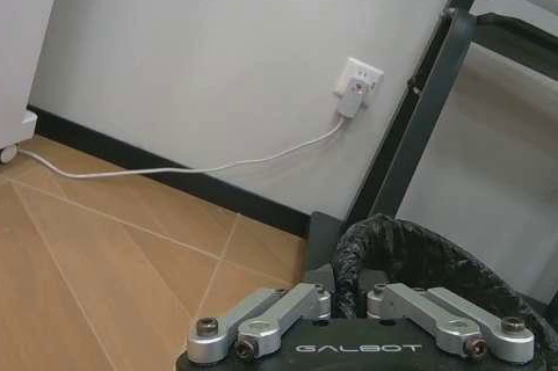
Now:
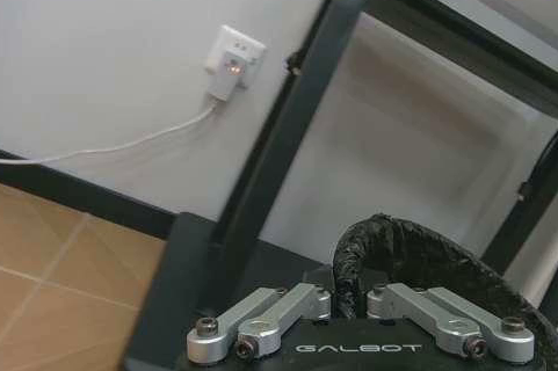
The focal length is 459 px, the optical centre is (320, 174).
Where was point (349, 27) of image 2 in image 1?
[461, 55]
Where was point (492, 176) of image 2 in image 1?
out of view
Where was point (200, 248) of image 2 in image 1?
[335, 238]
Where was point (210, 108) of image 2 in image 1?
[338, 124]
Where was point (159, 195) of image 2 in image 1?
[295, 198]
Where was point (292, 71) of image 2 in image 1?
[413, 91]
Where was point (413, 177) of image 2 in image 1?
[514, 181]
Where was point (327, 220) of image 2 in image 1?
[436, 220]
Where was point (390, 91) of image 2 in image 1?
[491, 105]
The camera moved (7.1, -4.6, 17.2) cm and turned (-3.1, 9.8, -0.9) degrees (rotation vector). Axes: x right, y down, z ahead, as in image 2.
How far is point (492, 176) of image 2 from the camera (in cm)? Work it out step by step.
Same point in image 1: out of view, so can't triangulate
Depth ≈ 101.4 cm
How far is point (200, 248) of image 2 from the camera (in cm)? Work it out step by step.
Same point in image 1: (335, 238)
Lens distortion: small
Without the rotation = (335, 238) rotated by (3.1, -9.8, 0.9) degrees = (255, 213)
Shift in x = 255 − 200 = 55 px
Pixels from centre = 255 − 320 = -65 px
Depth = (focal length × move right − pixels from centre × move ahead) ÷ shift = (459 × 7.1 − (-65) × 17.2) ÷ 55 = (3258.9 − (-1118)) ÷ 55 = 4376.9 ÷ 55 = 79.6 cm
